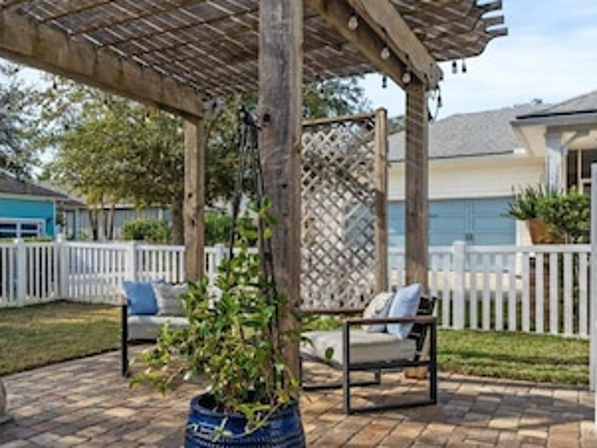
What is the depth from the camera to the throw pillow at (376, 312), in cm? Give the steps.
Edges: (382, 291), (372, 332)
Real size across the line of sight: about 33.1 cm
Size in pixels = sqrt((382 - 372)^2 + (332 - 291)^2) = 42 px
Focal length: about 630 px
Depth = focal length * real size / size in pixels = 630 * 33.1 / 42 = 496.5 cm
